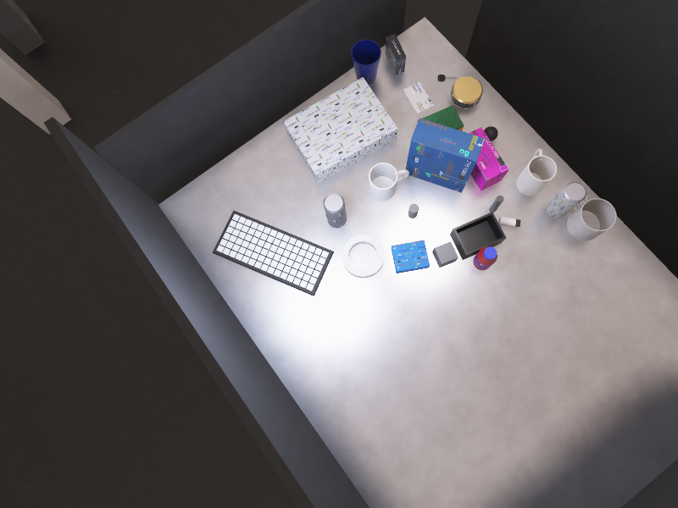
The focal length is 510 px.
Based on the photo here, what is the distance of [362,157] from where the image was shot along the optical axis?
141.6 cm

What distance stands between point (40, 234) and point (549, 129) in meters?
2.048

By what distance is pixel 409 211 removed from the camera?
1329 millimetres

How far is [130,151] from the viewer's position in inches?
52.19

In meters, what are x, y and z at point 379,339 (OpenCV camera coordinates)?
(0.103, 0.218, 1.301)

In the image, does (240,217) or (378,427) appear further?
(240,217)

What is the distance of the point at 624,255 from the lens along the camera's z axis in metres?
1.314

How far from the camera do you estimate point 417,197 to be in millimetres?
1385

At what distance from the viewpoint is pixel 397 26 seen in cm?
166.3

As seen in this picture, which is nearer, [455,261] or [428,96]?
[455,261]

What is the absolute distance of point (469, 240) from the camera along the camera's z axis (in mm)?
1345

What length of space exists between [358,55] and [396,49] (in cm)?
10.5

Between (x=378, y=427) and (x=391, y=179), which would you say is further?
(x=391, y=179)

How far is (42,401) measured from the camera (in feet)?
6.380

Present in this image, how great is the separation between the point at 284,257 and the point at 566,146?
1129 mm

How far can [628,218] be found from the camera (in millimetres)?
1770

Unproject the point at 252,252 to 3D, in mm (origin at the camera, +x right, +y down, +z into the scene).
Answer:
(-230, -3, 1361)

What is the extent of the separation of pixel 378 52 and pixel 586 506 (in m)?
1.250

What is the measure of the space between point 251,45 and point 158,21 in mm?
1299

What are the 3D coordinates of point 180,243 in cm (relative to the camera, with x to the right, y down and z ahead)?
(-41.1, -2.7, 131.5)

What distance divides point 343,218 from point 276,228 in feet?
0.624
